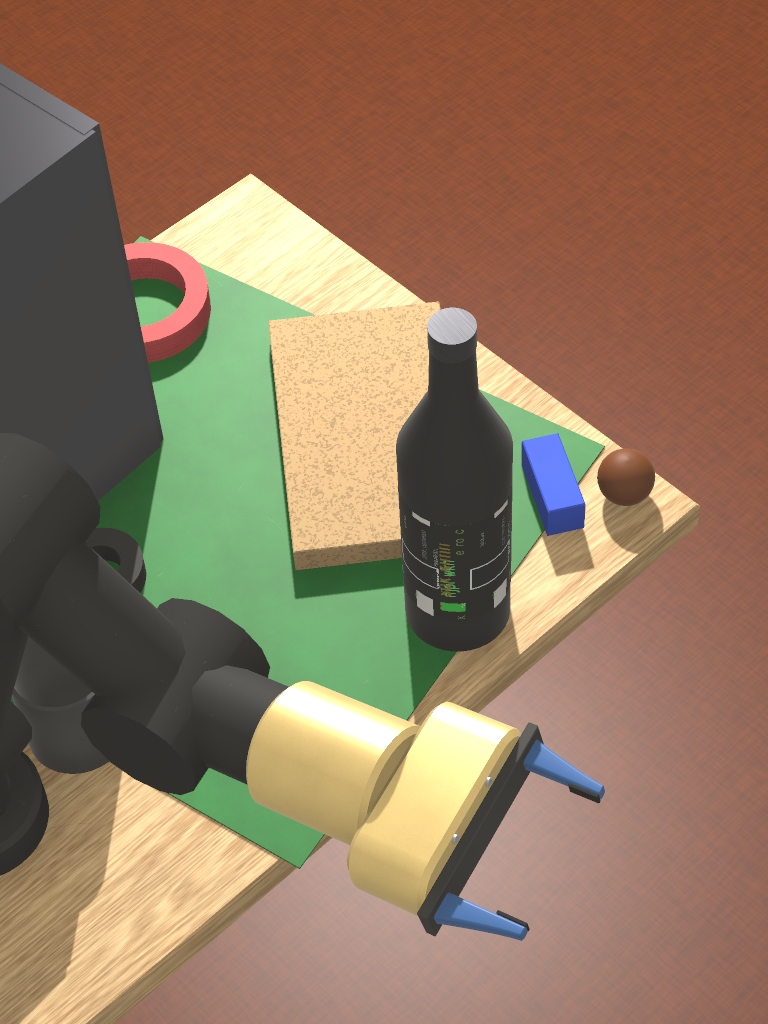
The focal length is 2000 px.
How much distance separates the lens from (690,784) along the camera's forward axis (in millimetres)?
2337

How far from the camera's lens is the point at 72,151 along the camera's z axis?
128.0 centimetres

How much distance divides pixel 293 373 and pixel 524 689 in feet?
3.14

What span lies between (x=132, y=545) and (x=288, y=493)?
121mm

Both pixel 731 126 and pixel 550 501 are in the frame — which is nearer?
pixel 550 501

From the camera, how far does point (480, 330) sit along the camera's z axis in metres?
2.78

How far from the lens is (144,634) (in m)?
1.03

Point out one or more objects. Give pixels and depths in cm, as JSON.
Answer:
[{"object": "bottle", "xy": [455, 498], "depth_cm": 127.9}, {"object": "box", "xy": [347, 426], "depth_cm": 152.0}]

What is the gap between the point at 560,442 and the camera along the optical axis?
1493 millimetres

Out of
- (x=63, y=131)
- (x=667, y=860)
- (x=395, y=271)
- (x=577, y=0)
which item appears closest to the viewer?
(x=63, y=131)

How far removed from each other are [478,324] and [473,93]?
47.8cm

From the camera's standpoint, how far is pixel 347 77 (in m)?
3.11

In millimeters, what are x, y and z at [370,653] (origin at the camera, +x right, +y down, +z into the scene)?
(-10, 101, 1424)

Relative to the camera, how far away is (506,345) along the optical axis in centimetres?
276.0

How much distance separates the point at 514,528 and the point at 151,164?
1674 mm

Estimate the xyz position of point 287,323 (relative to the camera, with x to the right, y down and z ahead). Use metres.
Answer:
(-0.077, -0.150, 1.587)

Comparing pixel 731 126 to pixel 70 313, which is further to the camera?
pixel 731 126

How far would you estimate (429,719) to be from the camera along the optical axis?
1.01 m
